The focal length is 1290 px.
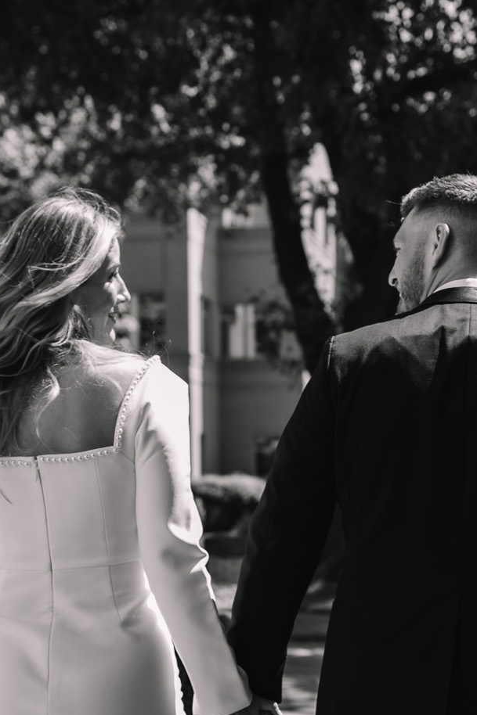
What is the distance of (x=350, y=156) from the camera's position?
41.1 feet

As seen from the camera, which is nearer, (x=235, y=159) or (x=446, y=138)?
(x=446, y=138)

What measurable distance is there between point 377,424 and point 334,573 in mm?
13486

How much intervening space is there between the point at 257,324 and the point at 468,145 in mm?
7624

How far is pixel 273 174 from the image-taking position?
47.4 ft

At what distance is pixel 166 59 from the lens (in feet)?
46.4

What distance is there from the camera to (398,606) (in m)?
2.62

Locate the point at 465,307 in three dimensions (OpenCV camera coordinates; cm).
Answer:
(49, -11, 278)

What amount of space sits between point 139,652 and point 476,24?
10512mm

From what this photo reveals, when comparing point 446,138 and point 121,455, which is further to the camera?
point 446,138

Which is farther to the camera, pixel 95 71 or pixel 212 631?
pixel 95 71

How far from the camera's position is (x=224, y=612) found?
22.5 ft

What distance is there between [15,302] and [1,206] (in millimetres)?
16487

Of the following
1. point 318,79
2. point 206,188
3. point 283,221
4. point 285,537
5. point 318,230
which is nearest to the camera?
point 285,537

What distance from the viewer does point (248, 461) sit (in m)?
36.7

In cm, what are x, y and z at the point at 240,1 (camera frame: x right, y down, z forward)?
(2, -351, 1302)

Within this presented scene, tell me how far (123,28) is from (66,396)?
1150 cm

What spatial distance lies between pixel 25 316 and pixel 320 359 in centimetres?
67

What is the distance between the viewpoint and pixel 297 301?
47.3ft

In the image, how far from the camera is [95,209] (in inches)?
123

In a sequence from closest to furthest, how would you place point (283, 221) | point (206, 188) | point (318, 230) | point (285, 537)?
point (285, 537)
point (283, 221)
point (206, 188)
point (318, 230)

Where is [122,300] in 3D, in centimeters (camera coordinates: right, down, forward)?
(-28, -13, 313)

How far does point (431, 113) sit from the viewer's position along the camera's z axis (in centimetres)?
1257
